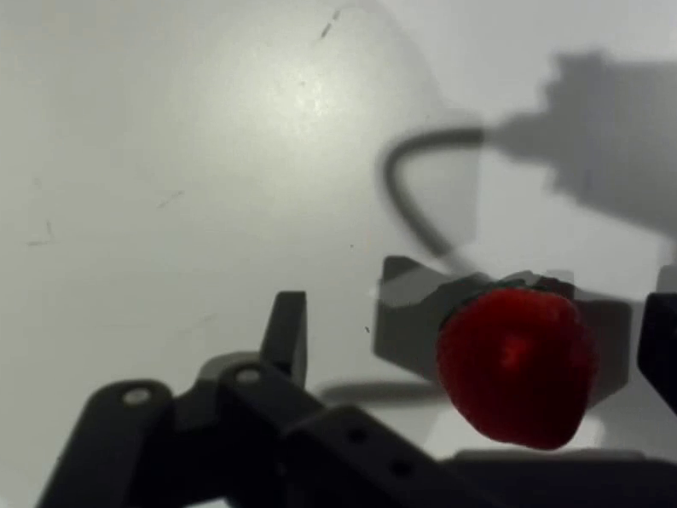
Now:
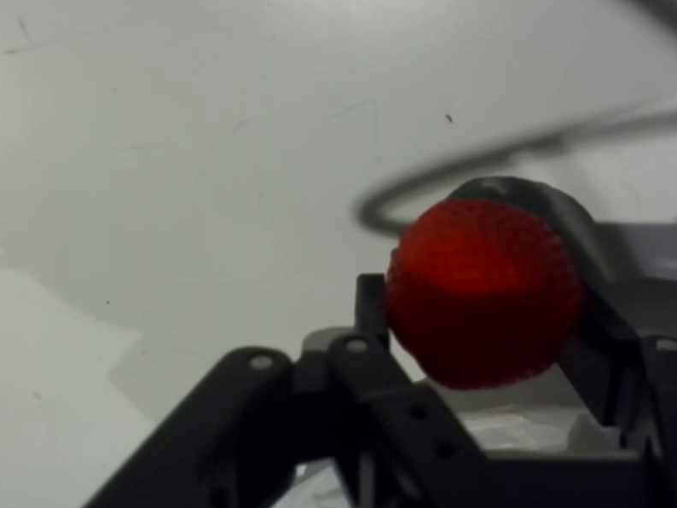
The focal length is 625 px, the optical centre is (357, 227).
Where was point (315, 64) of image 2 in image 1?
[274, 274]
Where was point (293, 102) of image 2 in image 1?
[255, 299]
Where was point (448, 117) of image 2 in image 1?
[366, 328]
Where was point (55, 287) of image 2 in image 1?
[13, 438]
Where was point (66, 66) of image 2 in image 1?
[77, 255]
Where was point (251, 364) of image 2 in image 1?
on the gripper
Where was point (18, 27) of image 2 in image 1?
[44, 223]
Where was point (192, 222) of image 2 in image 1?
hidden
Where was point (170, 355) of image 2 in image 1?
out of view
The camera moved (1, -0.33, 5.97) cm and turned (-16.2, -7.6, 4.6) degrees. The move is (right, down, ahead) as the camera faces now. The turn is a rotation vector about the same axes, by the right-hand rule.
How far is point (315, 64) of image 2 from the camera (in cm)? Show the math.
Same point in image 1: (274, 274)
Lens distortion: small
Corrected for the turn = (274, 274) rotated by (16.2, 7.6, -4.6) degrees = (354, 99)
Parallax in x = 354 − 315 = 39 px
Pixels from centre = 354 − 357 = -3 px
Depth = (focal length × move right − pixels from centre × move ahead) ÷ parallax = (625 × 1 − (-3) × 5.97) ÷ 39 = (625 − (-17.91)) ÷ 39 = 642.91 ÷ 39 = 16.5 cm
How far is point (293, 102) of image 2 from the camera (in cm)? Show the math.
Same point in image 1: (255, 299)
Lens distortion: small
Corrected for the turn = (255, 299) rotated by (16.2, 7.6, -4.6) degrees = (338, 126)
Parallax in x = 338 − 293 = 45 px
Pixels from centre = 338 − 357 = -19 px
Depth = (focal length × move right − pixels from centre × move ahead) ÷ parallax = (625 × 1 − (-19) × 5.97) ÷ 45 = (625 − (-113.43)) ÷ 45 = 738.43 ÷ 45 = 16.4 cm
